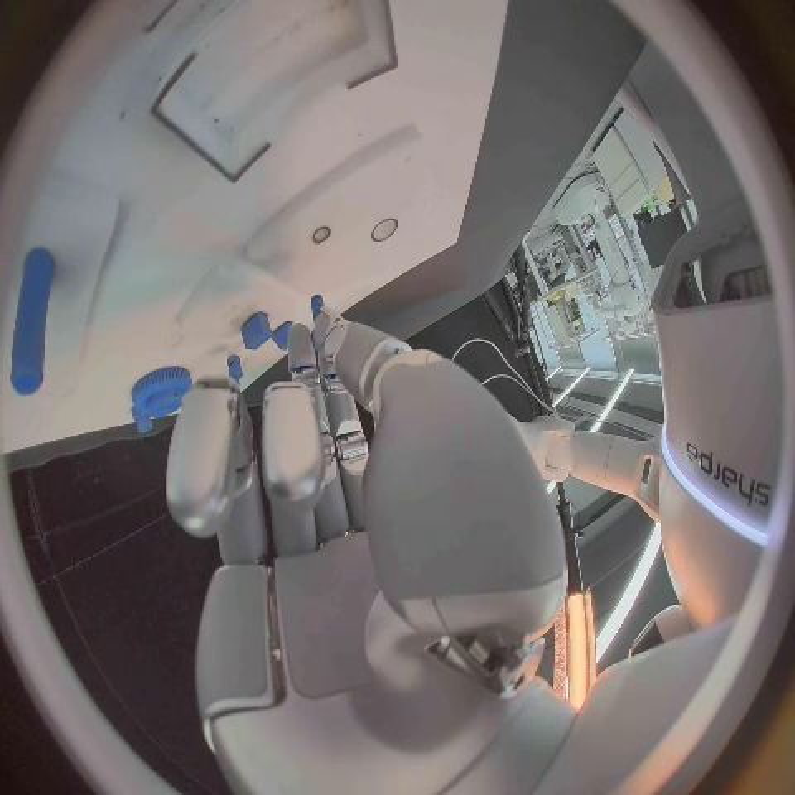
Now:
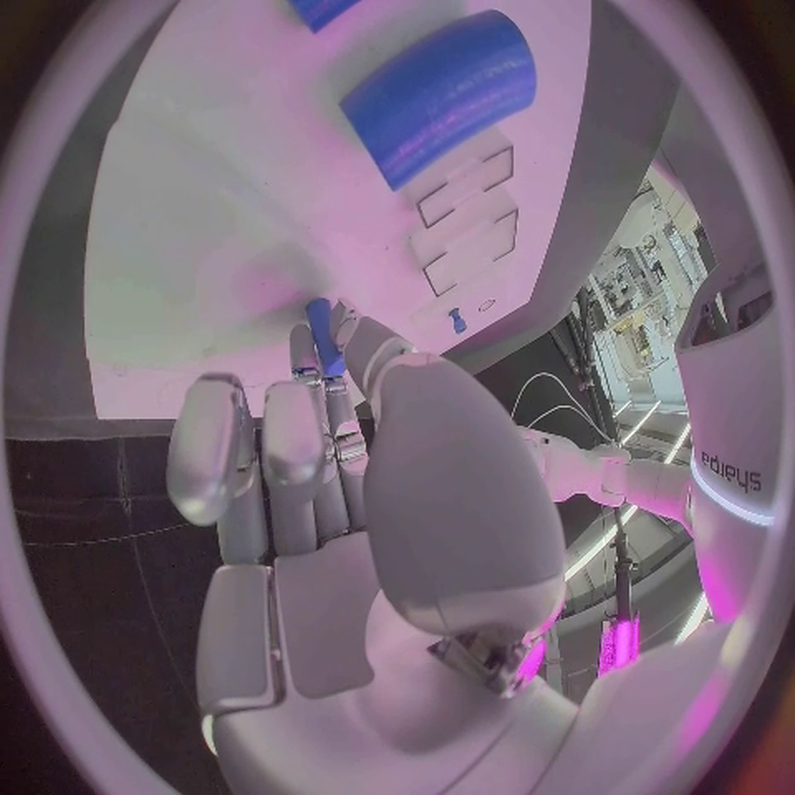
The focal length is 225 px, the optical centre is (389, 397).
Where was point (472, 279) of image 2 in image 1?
[347, 170]
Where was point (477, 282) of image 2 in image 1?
[360, 180]
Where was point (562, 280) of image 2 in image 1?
[503, 221]
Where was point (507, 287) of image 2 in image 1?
[422, 206]
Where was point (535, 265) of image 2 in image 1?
[466, 176]
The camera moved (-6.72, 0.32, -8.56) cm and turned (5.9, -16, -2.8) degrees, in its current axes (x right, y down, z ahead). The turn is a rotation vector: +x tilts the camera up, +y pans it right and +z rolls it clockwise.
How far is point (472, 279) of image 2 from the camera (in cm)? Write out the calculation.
Match in image 1: (347, 170)
Lens distortion: too large to triangulate
Estimated depth ≈ 19.0 cm
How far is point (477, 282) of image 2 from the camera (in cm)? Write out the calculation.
Match in image 1: (360, 180)
Lens distortion: too large to triangulate
Estimated depth ≈ 19.9 cm
